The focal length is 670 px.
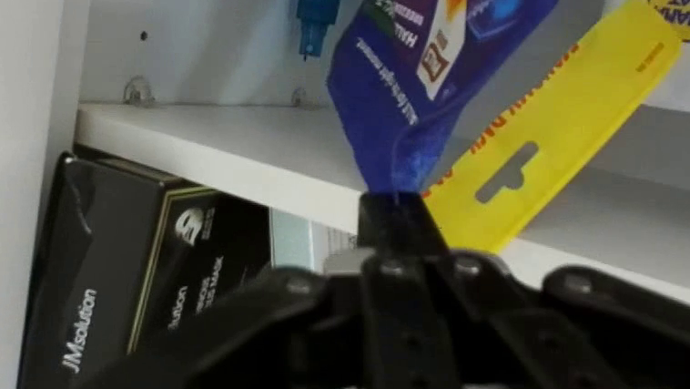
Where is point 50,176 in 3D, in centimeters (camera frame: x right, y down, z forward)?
(-12.2, -0.7, 26.5)

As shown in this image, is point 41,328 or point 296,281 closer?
point 296,281

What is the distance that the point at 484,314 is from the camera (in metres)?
0.11

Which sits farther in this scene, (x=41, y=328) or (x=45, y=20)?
(x=41, y=328)

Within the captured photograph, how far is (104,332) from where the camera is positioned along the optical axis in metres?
0.27

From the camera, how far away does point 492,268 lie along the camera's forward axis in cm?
13.3

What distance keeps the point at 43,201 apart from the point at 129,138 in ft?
0.14

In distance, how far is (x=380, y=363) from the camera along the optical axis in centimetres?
9.5

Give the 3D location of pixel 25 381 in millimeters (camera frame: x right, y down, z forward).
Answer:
(-137, 80, 277)

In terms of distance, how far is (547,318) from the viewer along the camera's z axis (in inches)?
4.27

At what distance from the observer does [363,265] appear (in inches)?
5.20

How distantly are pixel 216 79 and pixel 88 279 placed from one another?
16.6 cm

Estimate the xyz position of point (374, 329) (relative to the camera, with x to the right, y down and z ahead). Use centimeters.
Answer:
(0.4, 2.0, 10.2)

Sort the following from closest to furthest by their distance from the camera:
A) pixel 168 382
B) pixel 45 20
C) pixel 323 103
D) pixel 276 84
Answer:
1. pixel 168 382
2. pixel 45 20
3. pixel 276 84
4. pixel 323 103

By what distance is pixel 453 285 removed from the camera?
0.412 ft

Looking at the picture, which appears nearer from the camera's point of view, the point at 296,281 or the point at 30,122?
the point at 296,281

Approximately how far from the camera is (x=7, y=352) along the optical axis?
26.1cm

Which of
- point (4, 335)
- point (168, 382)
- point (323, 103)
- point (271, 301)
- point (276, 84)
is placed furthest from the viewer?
point (323, 103)

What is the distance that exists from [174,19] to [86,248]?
14.4 cm

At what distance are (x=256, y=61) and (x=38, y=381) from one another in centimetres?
23.1

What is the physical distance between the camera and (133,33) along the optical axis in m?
0.33

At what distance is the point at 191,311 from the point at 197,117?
98 mm
